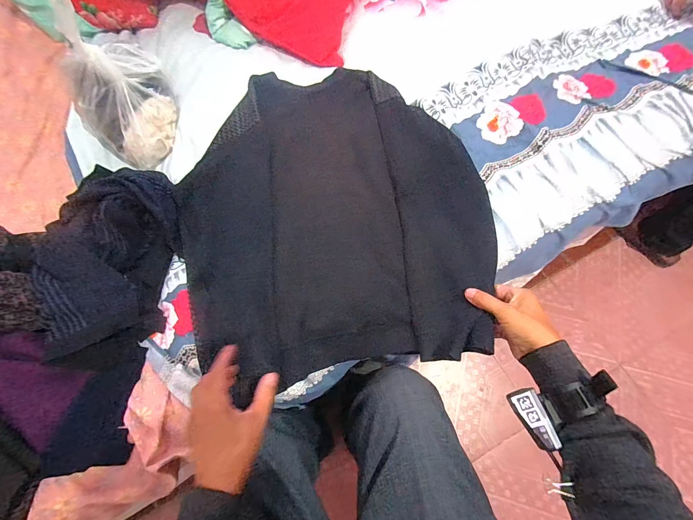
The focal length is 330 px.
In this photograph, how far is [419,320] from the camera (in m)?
0.534

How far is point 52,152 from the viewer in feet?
2.225

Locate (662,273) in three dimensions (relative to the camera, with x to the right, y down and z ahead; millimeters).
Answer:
(1004, 44, 1039)

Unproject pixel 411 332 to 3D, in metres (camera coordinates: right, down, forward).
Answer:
(0.108, 0.120, 0.545)

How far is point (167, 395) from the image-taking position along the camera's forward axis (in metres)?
0.523

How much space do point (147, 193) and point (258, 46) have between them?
457 mm

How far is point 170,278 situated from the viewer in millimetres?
575

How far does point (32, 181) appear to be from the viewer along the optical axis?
2.102ft

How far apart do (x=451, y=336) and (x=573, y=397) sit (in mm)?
159

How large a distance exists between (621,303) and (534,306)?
82.5cm

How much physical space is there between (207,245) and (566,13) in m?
0.933

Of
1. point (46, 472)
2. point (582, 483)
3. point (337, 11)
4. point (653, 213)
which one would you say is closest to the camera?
point (582, 483)

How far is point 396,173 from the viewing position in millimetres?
613

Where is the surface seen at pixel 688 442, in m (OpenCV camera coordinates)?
(0.928, 0.497, 0.887)

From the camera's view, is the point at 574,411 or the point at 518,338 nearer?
the point at 574,411

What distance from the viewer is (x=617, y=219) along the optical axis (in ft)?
2.234

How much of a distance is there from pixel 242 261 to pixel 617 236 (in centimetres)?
120.2

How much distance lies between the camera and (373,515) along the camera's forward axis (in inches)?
16.78

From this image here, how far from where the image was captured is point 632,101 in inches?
26.42

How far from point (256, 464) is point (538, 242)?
599mm

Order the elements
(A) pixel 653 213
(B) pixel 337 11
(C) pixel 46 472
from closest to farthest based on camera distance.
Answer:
(C) pixel 46 472 < (B) pixel 337 11 < (A) pixel 653 213

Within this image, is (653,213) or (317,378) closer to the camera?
(317,378)

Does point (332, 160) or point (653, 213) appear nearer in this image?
point (332, 160)
